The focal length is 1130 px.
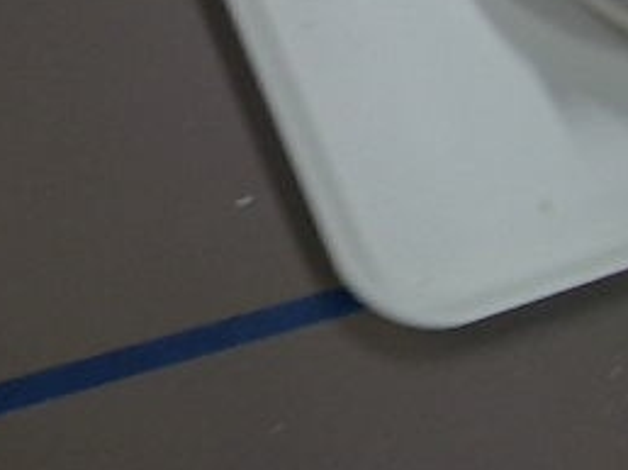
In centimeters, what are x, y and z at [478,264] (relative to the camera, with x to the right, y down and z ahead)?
(5.5, 1.0, 39.2)

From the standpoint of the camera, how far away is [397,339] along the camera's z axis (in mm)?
382

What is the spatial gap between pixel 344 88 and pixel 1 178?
0.404 feet

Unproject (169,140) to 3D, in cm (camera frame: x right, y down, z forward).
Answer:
(-4.9, -3.2, 37.8)

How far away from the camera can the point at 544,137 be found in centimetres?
41.2

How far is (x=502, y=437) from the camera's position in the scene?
384 mm

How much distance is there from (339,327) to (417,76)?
96 millimetres

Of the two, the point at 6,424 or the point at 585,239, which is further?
the point at 585,239

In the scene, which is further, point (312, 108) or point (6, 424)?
point (312, 108)

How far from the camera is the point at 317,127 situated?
0.391 m

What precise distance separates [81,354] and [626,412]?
0.183m

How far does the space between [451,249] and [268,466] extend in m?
0.095

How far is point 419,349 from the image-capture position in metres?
0.383

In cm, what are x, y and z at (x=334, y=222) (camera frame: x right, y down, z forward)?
(0.7, -0.4, 38.3)

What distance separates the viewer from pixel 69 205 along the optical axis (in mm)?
365

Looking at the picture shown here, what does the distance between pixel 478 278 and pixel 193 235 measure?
0.097 metres

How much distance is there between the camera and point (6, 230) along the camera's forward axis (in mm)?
358

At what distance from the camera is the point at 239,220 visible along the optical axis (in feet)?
1.241

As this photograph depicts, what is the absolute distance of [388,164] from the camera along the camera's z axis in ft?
1.292

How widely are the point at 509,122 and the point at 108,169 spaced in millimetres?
144
